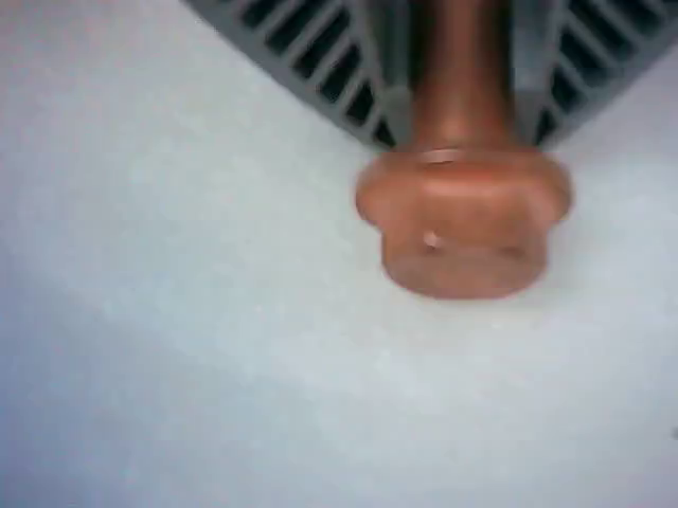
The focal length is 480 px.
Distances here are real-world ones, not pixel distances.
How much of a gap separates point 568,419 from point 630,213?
0.216 ft

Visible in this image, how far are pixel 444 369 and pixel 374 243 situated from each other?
4.6cm

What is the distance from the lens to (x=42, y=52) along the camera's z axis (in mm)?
121

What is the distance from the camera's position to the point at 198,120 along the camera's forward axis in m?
0.124

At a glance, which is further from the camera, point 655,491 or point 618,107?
point 655,491

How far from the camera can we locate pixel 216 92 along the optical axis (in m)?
0.120

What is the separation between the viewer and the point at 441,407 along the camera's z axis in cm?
14.9

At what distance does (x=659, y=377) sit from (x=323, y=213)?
10.6 centimetres

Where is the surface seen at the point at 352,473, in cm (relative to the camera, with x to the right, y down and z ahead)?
(0.5, 7.5, 16.3)

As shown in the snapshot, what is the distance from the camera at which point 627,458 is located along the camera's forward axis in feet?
0.487

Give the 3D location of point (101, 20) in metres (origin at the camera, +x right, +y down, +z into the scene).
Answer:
(-0.058, -0.057, 0.117)

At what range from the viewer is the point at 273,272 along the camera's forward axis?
138mm

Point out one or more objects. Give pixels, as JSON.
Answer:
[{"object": "copper bolt", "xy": [463, 227]}, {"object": "white sheet", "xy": [192, 350]}]

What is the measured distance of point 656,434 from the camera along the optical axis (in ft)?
0.472

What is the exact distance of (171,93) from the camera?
12.2 centimetres

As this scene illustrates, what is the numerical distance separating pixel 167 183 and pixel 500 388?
0.113 meters
